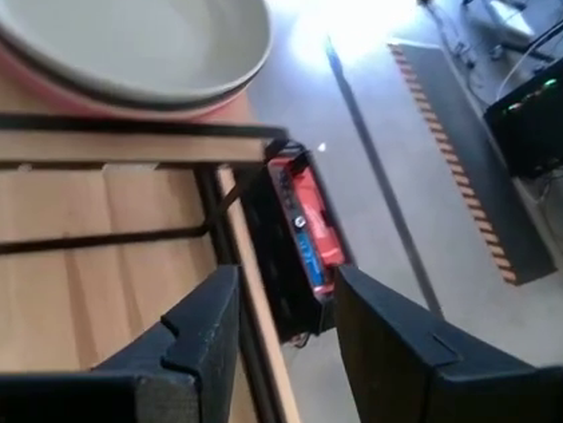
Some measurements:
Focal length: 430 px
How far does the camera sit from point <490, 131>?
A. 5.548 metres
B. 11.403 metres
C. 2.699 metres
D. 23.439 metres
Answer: C.
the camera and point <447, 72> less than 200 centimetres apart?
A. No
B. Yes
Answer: A.
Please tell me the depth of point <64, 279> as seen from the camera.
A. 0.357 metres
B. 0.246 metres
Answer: A.
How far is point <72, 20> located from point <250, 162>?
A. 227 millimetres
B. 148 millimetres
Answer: B.
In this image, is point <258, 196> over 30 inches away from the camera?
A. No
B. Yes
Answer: B.
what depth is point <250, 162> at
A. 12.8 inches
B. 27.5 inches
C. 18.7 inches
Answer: A.
